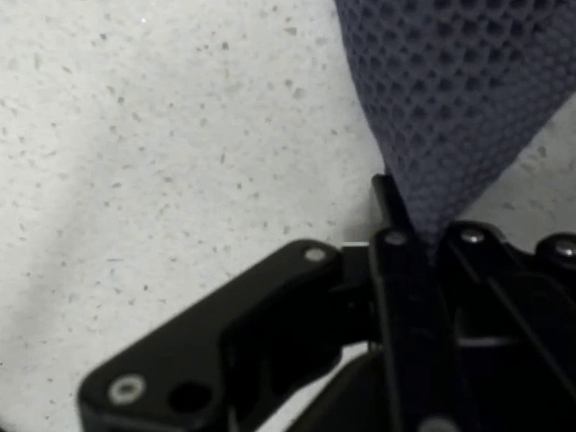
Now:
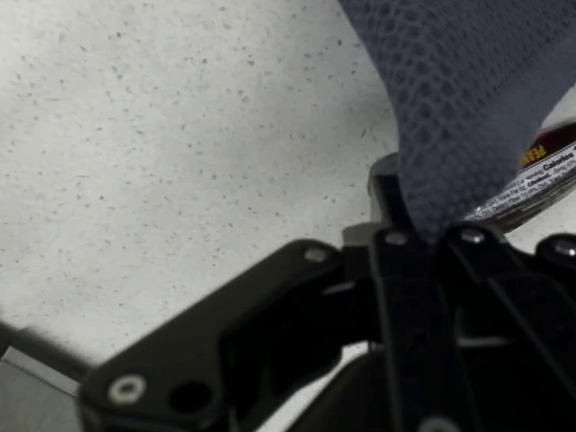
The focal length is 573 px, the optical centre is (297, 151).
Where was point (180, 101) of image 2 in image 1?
[209, 119]
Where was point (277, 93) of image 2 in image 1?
[344, 70]
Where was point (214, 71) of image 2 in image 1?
[244, 59]
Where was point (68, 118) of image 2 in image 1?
[76, 178]
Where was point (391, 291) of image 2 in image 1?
on the gripper
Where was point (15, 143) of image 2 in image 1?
[25, 226]
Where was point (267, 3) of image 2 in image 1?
out of view
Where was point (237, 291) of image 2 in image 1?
on the gripper
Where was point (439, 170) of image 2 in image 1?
moved
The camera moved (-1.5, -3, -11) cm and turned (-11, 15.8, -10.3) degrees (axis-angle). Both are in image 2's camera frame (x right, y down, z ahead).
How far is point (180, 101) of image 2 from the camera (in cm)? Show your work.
Match in image 1: (209, 119)
Lens distortion: small
Without the rotation = (209, 119) rotated by (11, -15.8, 10.3) degrees = (49, -35)
Parallax in y = -35 − 101 = -136 px
Pixels from centre = -35 − 151 = -186 px
Depth = (focal length × move down − pixels from centre × move ahead) ÷ parallax = (573 × (-3) − (-186) × (-11)) ÷ (-136) = (-1719 − 2046) ÷ (-136) = -3765 ÷ (-136) = 27.7 cm
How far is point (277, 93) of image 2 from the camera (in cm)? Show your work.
Match in image 1: (344, 70)
Lens distortion: small
Without the rotation = (344, 70) rotated by (11, -15.8, 10.3) degrees = (208, -53)
Parallax in y = -53 − 93 = -146 px
Pixels from centre = -53 − 151 = -204 px
Depth = (focal length × move down − pixels from centre × move ahead) ÷ parallax = (573 × (-3) − (-204) × (-11)) ÷ (-146) = (-1719 − 2244) ÷ (-146) = -3963 ÷ (-146) = 27.1 cm
